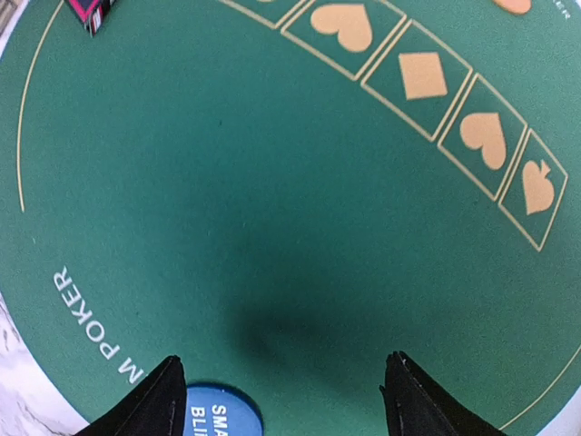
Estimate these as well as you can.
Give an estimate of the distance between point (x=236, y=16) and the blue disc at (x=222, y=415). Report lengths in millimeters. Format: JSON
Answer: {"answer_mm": 185}
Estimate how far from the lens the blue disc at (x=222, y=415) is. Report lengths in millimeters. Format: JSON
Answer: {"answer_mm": 118}
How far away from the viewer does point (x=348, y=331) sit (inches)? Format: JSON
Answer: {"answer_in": 4.9}
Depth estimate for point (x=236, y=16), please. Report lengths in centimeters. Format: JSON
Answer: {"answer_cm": 12.9}
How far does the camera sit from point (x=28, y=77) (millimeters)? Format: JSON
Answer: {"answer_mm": 123}
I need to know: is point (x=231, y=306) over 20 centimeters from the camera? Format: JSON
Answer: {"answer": false}
